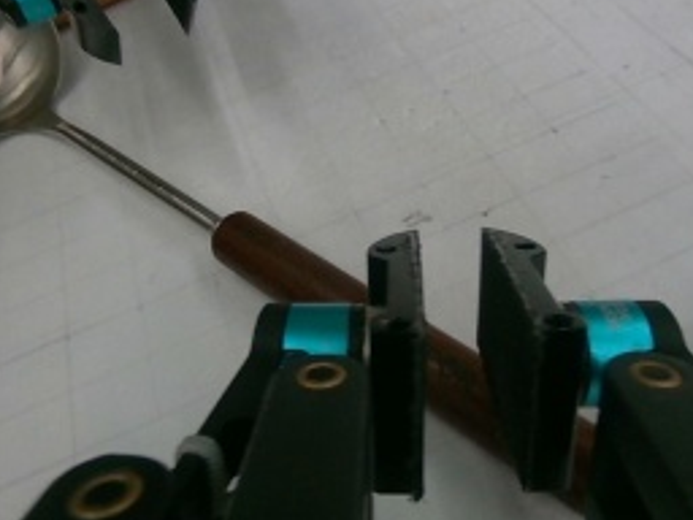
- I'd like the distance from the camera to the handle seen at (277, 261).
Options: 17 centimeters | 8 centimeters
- 17 centimeters
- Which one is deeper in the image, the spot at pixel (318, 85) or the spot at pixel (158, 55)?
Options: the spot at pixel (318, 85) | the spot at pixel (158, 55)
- the spot at pixel (158, 55)
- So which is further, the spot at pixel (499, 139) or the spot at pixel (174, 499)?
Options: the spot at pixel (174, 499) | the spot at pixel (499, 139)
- the spot at pixel (499, 139)
